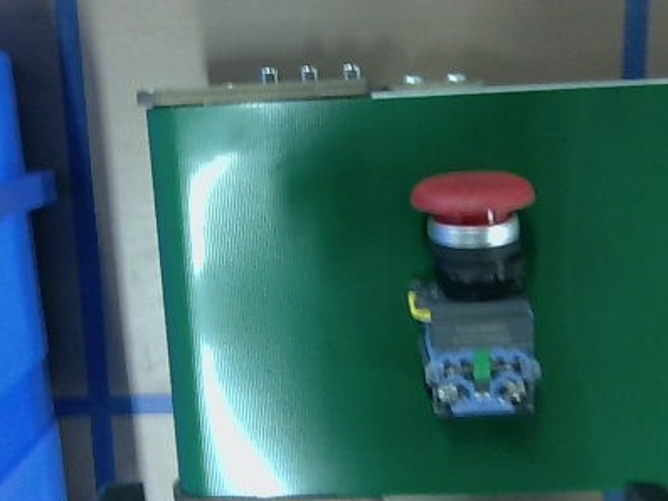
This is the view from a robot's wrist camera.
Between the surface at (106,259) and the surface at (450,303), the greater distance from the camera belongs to the surface at (106,259).
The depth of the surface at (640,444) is 0.289 m.
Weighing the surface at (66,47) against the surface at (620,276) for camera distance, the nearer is the surface at (620,276).
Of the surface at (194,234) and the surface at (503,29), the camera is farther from the surface at (503,29).
